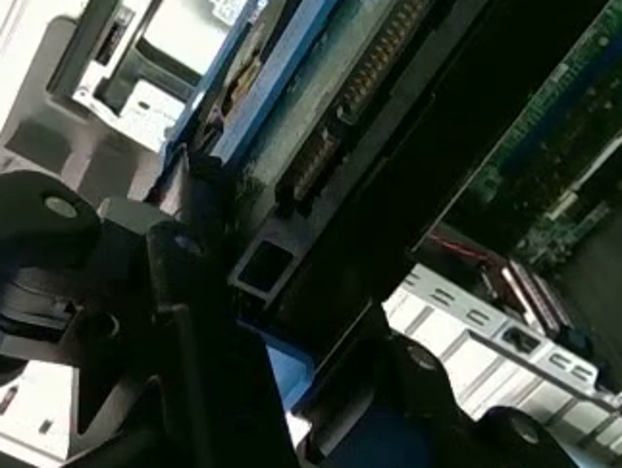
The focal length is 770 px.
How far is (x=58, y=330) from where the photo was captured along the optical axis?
0.11 metres

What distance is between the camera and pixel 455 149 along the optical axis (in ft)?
0.40

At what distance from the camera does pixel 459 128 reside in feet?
0.39

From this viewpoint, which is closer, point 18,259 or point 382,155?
point 18,259

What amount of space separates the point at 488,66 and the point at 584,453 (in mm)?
610

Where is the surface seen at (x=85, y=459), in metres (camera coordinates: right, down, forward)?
(-0.023, 0.023, 0.075)

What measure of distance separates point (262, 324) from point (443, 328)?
0.49 metres

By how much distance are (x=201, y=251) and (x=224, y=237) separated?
0.060ft

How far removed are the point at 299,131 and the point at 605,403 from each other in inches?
14.63

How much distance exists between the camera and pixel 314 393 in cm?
13.1

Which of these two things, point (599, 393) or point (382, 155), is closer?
point (382, 155)

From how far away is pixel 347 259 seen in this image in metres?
0.13

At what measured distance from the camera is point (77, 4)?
1.536 feet

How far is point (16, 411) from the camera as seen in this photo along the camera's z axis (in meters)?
0.62

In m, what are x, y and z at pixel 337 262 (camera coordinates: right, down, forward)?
(0.004, 0.005, 0.128)

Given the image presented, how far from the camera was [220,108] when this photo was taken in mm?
182

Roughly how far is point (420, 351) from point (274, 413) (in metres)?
0.05

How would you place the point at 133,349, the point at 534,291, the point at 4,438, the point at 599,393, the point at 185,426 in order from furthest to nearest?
the point at 4,438 → the point at 534,291 → the point at 599,393 → the point at 133,349 → the point at 185,426

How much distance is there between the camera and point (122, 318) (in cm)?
11.1

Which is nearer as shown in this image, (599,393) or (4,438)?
(599,393)

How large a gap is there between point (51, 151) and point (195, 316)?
0.43 metres

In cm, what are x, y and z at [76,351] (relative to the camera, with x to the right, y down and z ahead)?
(-3.4, 1.7, 10.6)

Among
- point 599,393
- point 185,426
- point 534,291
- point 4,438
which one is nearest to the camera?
point 185,426
